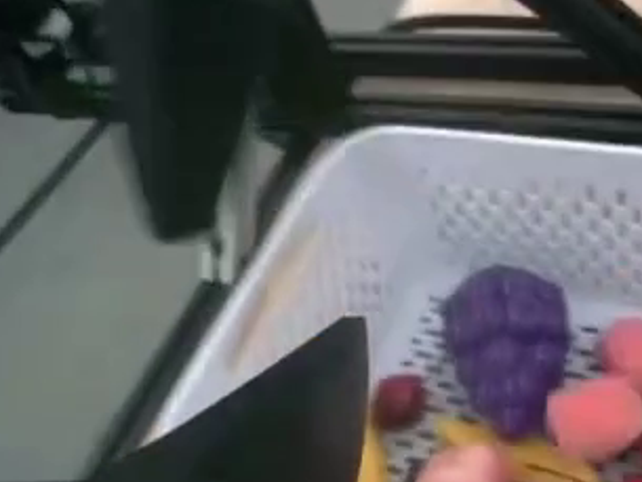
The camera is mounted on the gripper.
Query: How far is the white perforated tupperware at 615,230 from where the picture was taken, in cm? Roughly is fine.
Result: I'd estimate 24 cm.
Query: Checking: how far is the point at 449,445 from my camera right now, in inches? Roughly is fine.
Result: Its depth is about 10 in.
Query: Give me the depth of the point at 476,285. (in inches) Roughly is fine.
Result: Somewhere near 10 in.
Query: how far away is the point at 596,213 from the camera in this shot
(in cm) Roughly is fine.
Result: 24 cm from the camera.
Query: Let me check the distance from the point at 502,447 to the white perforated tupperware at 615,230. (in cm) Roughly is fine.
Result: I'd say 9 cm.
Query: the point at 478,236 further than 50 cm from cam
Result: no
